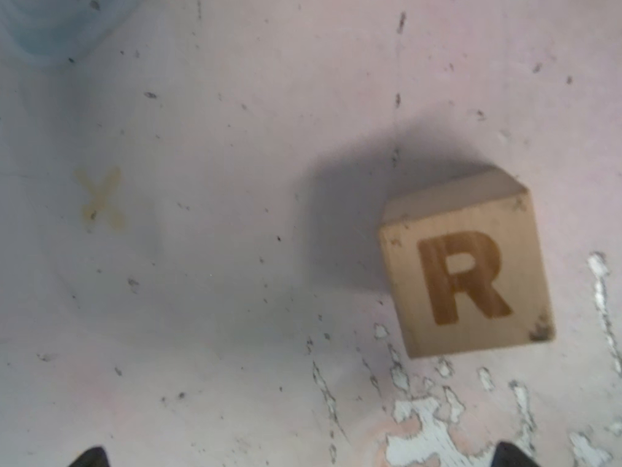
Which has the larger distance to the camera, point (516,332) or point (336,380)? Point (336,380) lies farther out.
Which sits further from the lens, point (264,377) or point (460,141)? Point (264,377) is the farther one.
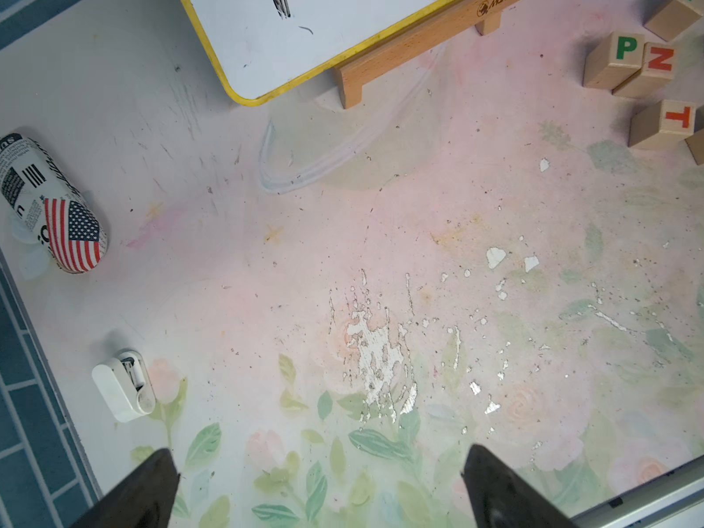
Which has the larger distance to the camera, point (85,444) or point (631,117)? Point (631,117) lies farther out.
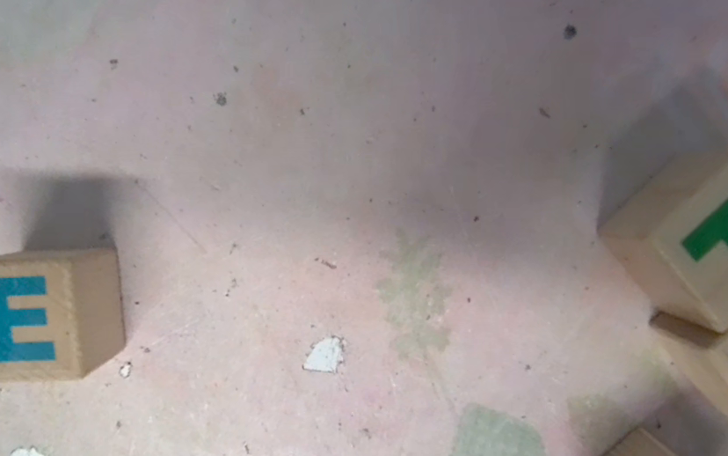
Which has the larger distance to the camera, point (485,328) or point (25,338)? Point (485,328) lies farther out.
